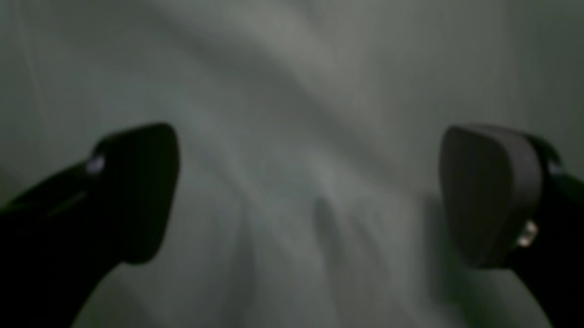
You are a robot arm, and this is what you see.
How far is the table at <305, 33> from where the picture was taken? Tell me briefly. 16.9 cm, roughly.
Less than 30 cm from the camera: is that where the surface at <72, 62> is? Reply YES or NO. YES
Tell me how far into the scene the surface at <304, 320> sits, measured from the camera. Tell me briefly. Looks like 18.4 cm.
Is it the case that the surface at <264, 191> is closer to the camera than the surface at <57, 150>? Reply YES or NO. YES
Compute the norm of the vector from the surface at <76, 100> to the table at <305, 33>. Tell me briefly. Just about 14.4 cm.
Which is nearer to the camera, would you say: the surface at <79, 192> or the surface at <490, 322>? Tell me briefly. The surface at <79, 192>, it seems.
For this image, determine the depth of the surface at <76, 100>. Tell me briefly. About 20.8 cm.
